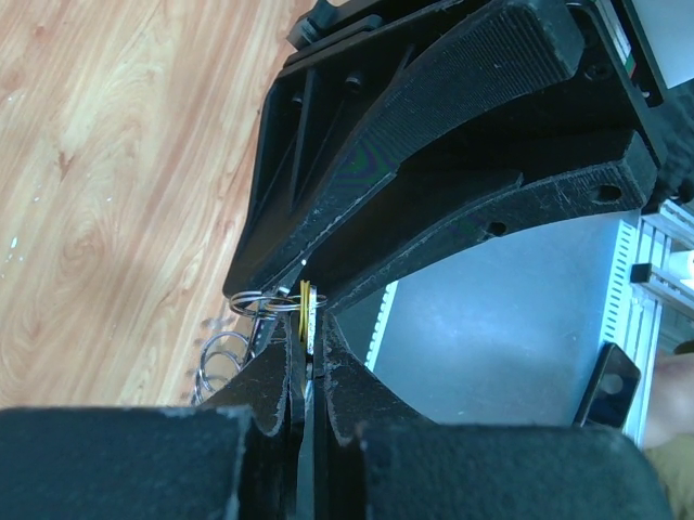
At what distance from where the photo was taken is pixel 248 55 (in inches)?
17.91

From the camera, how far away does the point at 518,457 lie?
32mm

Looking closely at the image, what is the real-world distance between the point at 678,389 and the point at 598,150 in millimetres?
790

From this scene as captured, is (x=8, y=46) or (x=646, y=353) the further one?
(x=646, y=353)

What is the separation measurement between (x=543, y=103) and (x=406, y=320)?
0.40 metres

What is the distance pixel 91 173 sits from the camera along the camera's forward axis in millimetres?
377

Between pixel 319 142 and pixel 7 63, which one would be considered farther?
pixel 7 63

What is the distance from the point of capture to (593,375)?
2.127 ft

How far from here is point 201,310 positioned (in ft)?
1.35

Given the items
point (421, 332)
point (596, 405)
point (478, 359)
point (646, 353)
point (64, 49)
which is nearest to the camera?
point (64, 49)

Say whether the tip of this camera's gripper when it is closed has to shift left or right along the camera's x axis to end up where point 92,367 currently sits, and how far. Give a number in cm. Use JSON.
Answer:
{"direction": "left", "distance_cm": 19.5}

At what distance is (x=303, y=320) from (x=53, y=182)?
0.34m

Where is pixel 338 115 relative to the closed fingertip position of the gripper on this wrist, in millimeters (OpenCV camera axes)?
(10, -65, 0)

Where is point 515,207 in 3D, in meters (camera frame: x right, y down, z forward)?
(0.049, -0.015, 0.142)

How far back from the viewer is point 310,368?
9.8 cm

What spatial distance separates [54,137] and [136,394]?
22.4 cm

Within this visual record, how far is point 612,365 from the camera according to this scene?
660mm

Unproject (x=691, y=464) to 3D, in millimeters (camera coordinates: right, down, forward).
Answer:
(538, 321, 768)

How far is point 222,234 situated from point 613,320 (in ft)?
1.84

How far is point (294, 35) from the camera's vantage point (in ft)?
0.52

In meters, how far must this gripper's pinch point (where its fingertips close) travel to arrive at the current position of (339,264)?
0.03

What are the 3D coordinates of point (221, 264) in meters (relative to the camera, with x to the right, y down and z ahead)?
(-0.116, 0.005, 0.425)

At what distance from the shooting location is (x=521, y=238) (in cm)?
60.9

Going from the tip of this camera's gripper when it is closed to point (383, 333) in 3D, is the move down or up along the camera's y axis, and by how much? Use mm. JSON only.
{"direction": "down", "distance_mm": 59}

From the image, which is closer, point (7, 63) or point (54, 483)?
point (54, 483)

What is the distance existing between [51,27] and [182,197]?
0.572 ft

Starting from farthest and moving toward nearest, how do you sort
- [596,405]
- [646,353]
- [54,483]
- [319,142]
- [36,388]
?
1. [646,353]
2. [596,405]
3. [36,388]
4. [319,142]
5. [54,483]
